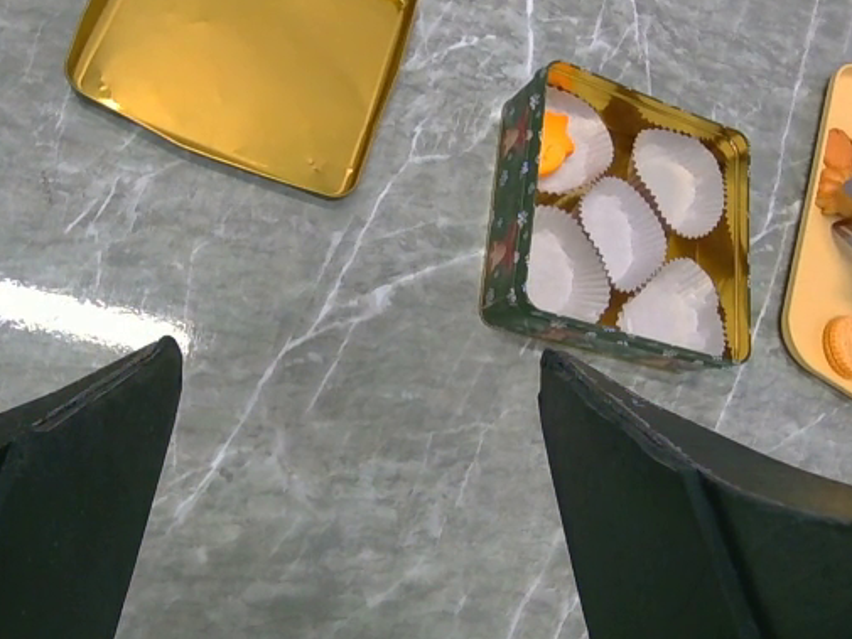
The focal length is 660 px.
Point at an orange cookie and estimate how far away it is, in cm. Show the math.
Pixel: (849, 344)
Edges: (851, 317), (851, 378)
Size in the image = 378 - 317 = 61 px
True size: about 4.8 cm
Distance = focal length * true size / size in the image = 660 * 4.8 / 61 = 51.9 cm
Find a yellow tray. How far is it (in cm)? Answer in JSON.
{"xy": [242, 32], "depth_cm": 40.8}
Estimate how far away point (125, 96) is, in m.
0.374
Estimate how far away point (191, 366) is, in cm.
35.5
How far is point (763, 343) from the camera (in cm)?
49.8
